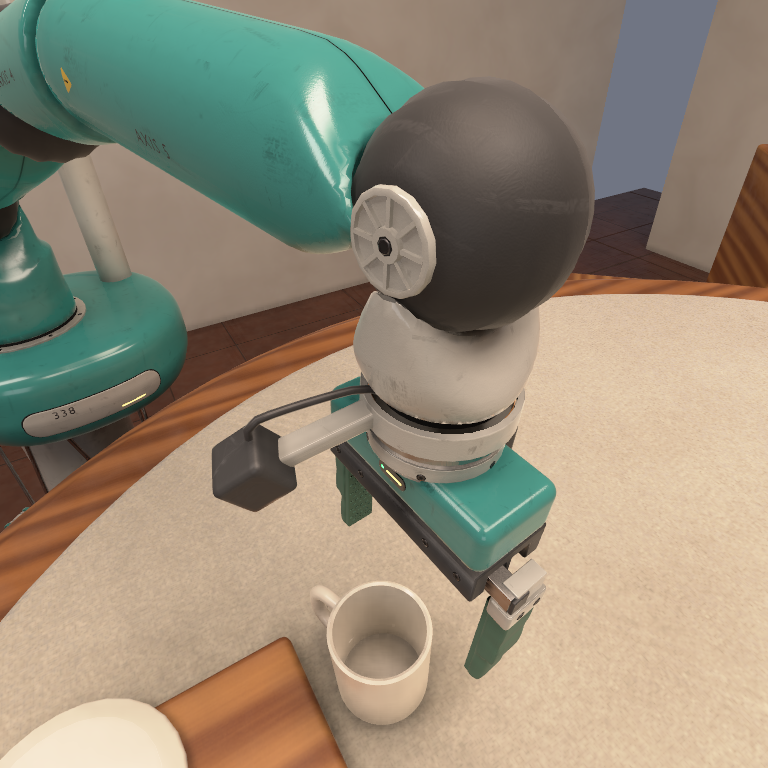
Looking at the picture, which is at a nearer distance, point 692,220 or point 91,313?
point 91,313

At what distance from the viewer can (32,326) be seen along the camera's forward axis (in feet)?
2.303

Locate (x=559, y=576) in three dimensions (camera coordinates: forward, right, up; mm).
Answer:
(478, 164, -180)

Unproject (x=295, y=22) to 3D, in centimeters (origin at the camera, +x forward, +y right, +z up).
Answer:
(196.0, -34.0, 138.9)

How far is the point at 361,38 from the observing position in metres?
2.107

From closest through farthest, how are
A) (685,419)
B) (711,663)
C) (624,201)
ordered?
1. (711,663)
2. (685,419)
3. (624,201)

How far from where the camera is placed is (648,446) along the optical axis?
61.2cm

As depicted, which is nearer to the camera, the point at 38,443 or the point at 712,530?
the point at 712,530

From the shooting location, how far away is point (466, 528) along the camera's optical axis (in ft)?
0.656

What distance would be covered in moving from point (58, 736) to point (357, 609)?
226mm

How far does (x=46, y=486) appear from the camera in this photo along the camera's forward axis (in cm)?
81.3

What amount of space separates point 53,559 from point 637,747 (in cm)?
55.2

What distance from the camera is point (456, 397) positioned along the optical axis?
174 mm

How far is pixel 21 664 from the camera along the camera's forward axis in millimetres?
428

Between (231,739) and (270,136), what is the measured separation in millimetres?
397

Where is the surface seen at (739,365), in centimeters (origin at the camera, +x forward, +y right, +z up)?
(73.9, 51.5, 2.7)

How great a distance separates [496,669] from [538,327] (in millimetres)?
332

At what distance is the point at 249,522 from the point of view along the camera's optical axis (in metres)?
0.539

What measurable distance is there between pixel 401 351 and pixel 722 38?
10.121 feet

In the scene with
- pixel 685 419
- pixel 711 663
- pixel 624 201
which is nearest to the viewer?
pixel 711 663

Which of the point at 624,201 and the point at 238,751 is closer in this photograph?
the point at 238,751

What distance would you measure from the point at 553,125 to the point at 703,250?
10.233 ft

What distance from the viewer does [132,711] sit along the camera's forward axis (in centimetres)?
37.5
